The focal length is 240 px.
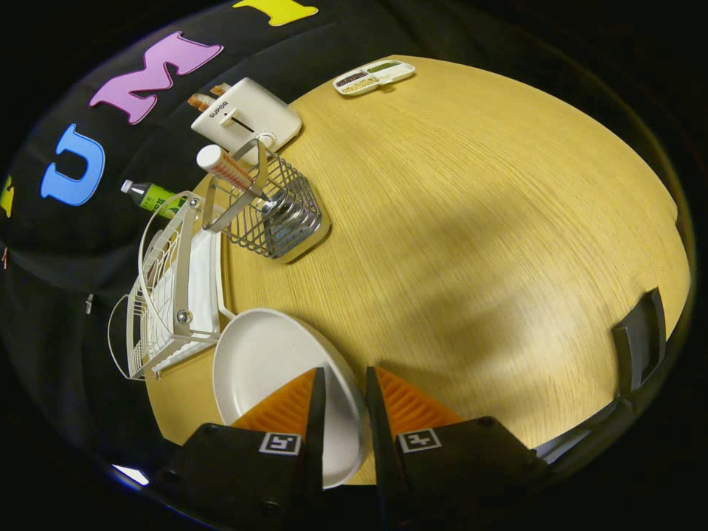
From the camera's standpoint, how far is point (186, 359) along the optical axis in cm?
29.4

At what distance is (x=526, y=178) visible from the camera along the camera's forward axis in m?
0.137

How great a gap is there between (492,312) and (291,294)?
165 millimetres

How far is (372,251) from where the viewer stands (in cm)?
18.4

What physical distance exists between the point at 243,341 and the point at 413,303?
0.518 ft

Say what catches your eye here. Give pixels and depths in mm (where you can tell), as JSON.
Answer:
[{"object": "white flat appliance", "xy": [247, 119], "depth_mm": 261}, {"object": "small divided tray", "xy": [374, 77]}, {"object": "spoon", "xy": [231, 172], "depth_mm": 119}, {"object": "rack", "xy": [173, 294], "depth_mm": 187}, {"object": "plate", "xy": [265, 361], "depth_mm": 186}, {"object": "counter", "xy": [494, 220], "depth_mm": 143}]

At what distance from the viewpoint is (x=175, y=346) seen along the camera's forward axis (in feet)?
0.635

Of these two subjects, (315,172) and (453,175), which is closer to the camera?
(453,175)

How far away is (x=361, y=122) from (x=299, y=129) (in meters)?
0.114

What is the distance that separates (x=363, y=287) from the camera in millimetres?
177

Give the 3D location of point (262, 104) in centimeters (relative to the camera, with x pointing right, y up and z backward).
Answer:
(-12.9, 27.1, -25.5)

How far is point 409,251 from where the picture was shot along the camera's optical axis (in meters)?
0.169

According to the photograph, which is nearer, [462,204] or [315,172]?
[462,204]

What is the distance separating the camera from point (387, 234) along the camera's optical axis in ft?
0.600

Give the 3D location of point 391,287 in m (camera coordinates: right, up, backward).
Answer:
(0.026, -0.017, -0.166)

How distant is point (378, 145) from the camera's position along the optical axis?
0.747 feet

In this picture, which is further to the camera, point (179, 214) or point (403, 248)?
point (179, 214)

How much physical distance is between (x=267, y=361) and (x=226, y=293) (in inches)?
4.67
